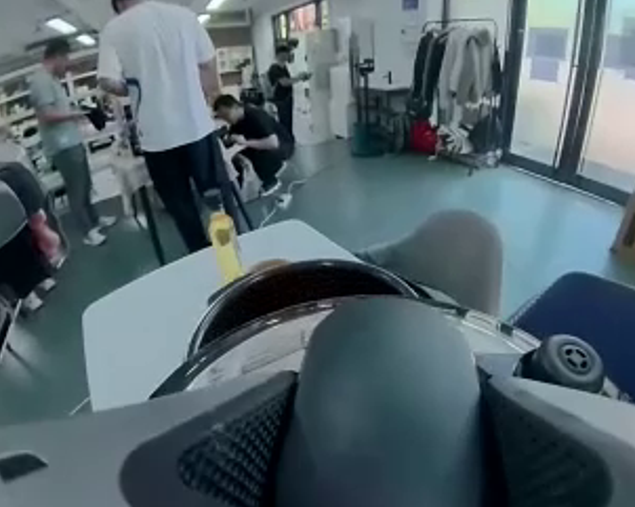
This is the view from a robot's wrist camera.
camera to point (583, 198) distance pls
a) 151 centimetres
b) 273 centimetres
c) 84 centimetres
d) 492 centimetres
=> b) 273 centimetres
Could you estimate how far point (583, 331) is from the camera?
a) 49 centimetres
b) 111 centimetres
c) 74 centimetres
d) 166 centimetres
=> a) 49 centimetres
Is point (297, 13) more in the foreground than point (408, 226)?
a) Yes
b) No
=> b) No
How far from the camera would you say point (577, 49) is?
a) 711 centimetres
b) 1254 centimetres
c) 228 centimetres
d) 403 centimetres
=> c) 228 centimetres
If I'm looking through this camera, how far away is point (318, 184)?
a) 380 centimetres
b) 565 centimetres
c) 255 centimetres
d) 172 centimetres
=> a) 380 centimetres
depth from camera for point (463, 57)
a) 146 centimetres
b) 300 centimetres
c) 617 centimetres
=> b) 300 centimetres
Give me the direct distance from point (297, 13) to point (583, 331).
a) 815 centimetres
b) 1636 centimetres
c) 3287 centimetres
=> a) 815 centimetres
